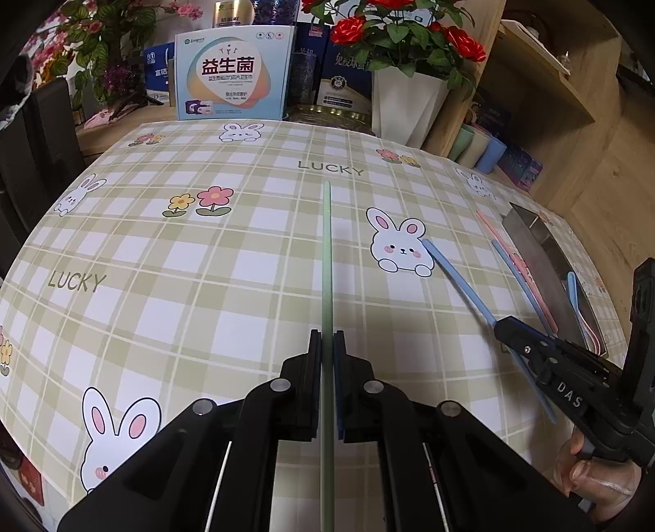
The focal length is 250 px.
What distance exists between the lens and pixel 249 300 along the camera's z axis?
18.3 centimetres

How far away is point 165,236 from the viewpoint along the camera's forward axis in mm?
206

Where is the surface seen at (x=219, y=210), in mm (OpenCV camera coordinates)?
(-109, -63, 238)

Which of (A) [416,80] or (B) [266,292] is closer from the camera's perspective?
(B) [266,292]

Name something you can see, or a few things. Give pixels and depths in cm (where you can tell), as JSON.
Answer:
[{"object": "pale green chopstick", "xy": [326, 254]}, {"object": "light blue box", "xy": [233, 74], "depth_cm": 39.4}]

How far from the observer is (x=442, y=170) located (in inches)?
16.40

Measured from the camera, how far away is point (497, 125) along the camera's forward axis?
0.597 m

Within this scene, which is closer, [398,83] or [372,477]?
[372,477]

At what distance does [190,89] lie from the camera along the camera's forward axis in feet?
1.327

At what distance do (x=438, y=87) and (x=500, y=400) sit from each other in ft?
1.623

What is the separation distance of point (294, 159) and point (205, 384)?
0.300m

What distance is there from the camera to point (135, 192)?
9.32 inches

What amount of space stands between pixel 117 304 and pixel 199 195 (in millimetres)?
150

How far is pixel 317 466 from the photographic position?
120 millimetres

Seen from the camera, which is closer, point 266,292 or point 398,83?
point 266,292

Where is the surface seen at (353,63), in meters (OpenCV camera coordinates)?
(0.074, -0.567, 0.507)

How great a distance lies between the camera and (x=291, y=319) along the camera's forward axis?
0.180 m

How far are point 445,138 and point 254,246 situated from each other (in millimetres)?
466
